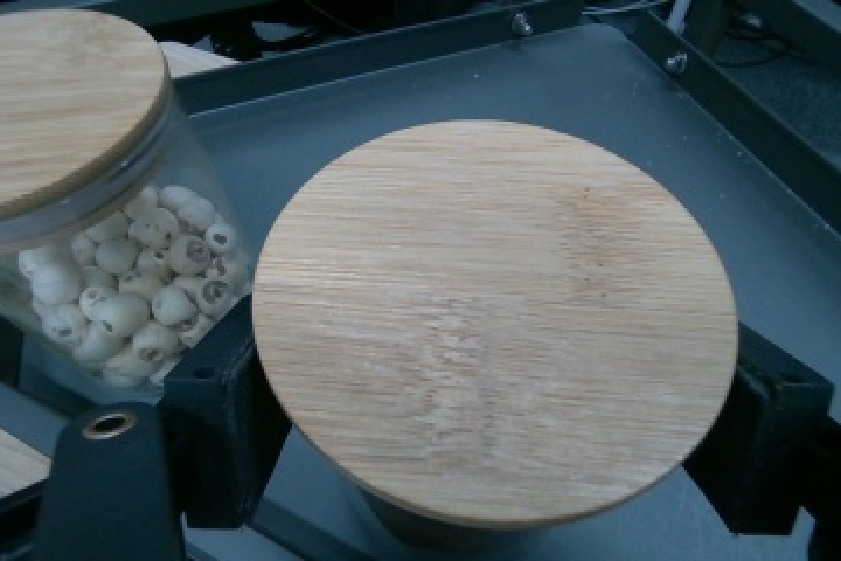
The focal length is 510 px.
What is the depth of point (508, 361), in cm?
6.2
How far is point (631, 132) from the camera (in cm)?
23.6
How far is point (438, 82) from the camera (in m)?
0.252
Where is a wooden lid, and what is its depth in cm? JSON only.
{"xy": [496, 316], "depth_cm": 6.5}
